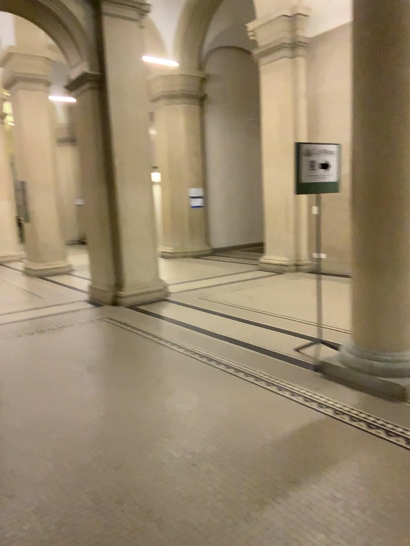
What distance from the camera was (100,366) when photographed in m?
4.03

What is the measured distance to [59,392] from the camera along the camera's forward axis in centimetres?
350

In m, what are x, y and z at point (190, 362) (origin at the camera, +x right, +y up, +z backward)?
(-0.12, -0.85, -4.04)

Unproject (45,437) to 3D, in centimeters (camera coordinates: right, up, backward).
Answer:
(-99, -106, -282)

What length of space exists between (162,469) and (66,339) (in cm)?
283

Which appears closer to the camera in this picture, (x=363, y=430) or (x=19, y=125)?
(x=363, y=430)

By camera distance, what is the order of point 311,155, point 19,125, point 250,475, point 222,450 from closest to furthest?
point 250,475 → point 222,450 → point 311,155 → point 19,125

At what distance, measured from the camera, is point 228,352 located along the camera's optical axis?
4277 millimetres

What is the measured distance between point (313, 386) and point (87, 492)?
1.81m

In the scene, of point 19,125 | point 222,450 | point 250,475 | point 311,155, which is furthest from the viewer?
point 19,125

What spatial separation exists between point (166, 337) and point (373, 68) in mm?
3144

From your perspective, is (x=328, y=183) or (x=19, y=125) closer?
(x=328, y=183)

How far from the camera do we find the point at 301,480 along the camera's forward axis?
2.26m

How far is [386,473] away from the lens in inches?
90.1

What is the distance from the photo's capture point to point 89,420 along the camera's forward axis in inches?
119

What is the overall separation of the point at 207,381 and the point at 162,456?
109 cm

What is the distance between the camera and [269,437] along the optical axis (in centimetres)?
268

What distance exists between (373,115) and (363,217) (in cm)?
73

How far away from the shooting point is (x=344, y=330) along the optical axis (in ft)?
15.2

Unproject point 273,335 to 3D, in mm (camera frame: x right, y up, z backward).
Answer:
(714, -701, -4691)

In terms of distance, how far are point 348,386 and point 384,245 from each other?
1.06m

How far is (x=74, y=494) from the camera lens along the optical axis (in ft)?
7.33
